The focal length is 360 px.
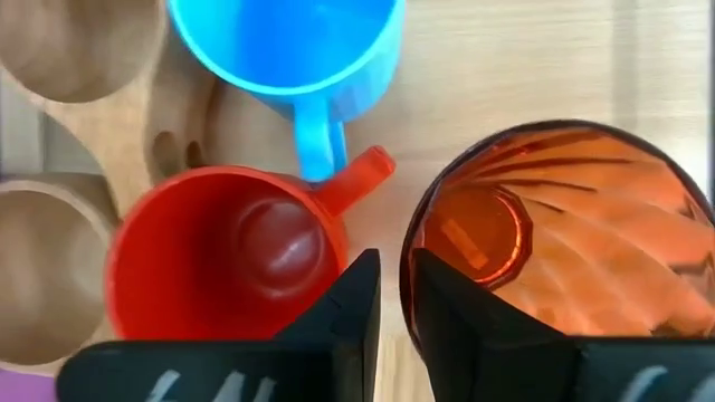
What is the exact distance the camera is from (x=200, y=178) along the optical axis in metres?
0.128

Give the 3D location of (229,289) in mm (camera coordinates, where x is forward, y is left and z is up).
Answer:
(194, 73, -47)

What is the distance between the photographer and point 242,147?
0.222m

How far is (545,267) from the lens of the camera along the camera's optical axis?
120mm

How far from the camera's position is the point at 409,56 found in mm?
216

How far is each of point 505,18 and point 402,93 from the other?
0.074m

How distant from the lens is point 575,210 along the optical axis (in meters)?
0.112

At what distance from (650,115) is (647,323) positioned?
0.533 feet

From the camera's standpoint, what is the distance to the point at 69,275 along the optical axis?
20.9 centimetres

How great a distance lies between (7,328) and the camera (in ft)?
0.582

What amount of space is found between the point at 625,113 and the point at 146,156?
0.255 meters

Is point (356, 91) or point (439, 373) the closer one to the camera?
point (439, 373)

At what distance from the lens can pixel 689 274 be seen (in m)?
0.097

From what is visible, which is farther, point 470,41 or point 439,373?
point 470,41

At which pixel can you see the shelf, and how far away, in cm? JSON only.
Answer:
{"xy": [514, 67], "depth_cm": 21.2}

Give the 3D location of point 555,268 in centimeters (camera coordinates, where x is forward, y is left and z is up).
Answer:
(11.7, -6.2, -2.2)

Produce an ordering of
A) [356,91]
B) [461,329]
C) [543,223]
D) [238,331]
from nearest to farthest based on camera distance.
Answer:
[461,329] → [543,223] → [356,91] → [238,331]

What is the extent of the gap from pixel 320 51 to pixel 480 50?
0.311ft
